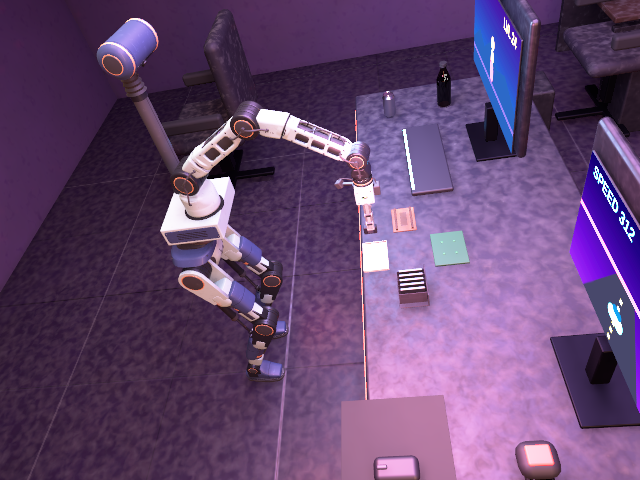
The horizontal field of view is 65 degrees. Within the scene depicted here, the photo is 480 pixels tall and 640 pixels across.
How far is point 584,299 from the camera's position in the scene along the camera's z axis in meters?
1.584

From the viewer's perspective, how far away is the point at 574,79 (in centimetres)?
372.2

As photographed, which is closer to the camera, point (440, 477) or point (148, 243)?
point (440, 477)

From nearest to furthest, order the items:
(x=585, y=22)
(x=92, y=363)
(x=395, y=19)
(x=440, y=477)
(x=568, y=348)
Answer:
(x=440, y=477)
(x=568, y=348)
(x=92, y=363)
(x=585, y=22)
(x=395, y=19)

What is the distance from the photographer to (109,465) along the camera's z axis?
2305mm

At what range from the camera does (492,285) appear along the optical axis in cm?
168.9

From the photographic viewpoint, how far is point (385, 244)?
1.911 meters

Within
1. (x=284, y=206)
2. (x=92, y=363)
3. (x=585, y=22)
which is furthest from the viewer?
(x=585, y=22)

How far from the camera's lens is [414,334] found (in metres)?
1.616

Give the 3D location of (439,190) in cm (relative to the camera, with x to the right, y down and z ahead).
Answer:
(48.7, -20.2, 204.2)

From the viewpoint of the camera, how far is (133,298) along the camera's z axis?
302.7cm

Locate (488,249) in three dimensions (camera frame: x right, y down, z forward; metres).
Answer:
(0.605, 0.034, 1.800)

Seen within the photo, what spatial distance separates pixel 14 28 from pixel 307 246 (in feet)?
9.181

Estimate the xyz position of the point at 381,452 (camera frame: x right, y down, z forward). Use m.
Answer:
(0.168, 0.581, 1.371)

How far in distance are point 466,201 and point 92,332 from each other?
2.212m

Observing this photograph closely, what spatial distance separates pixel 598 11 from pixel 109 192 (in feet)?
13.048

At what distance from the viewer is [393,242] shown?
1.915m

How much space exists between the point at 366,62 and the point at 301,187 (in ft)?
5.707

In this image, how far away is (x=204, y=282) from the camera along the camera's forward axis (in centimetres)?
190.4

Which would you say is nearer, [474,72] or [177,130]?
[177,130]

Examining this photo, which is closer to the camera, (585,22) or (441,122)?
(441,122)

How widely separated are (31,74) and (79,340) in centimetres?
224.2

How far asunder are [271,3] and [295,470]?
3.753m
